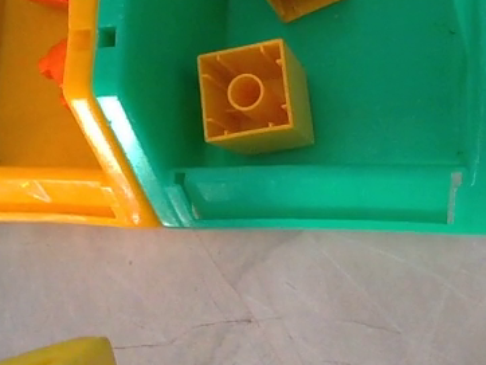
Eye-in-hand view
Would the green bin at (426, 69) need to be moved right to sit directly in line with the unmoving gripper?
no
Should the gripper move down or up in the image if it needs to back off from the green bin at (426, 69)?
down
